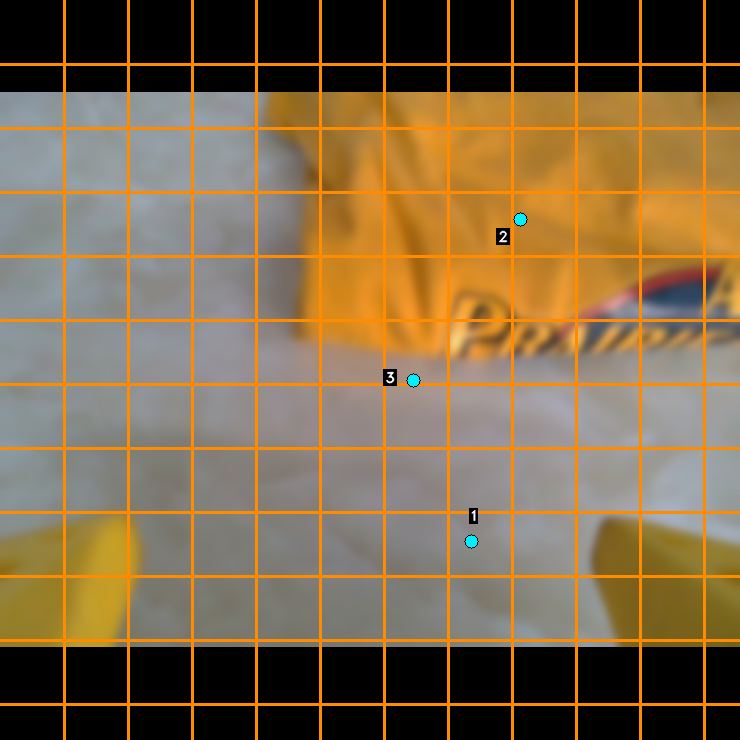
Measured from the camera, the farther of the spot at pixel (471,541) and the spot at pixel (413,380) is the spot at pixel (413,380).
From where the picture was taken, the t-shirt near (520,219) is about 16 centimetres away.
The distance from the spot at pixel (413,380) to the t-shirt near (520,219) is 7 centimetres.
